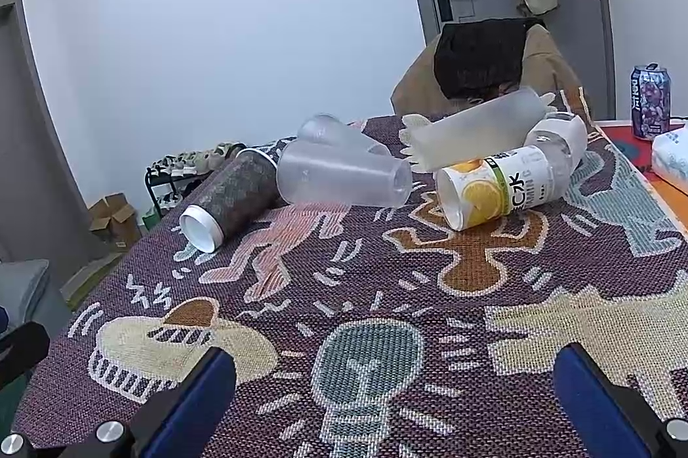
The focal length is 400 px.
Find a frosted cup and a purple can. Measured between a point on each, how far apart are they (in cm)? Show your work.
Frosted cup: pixel (311, 171), depth ≈ 49.1 cm
Purple can: pixel (649, 82), depth ≈ 47.9 cm
Offset across the image ≈ 50.2 cm
Depth offset = 49.1 - 47.9 = 1.2 cm
Total distance = √(offset across the image² + depth offset²) = √(50.2² + 1.2²) = 50.2 cm
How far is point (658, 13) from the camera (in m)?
1.088
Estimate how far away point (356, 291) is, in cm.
35.6
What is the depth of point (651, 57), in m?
1.244
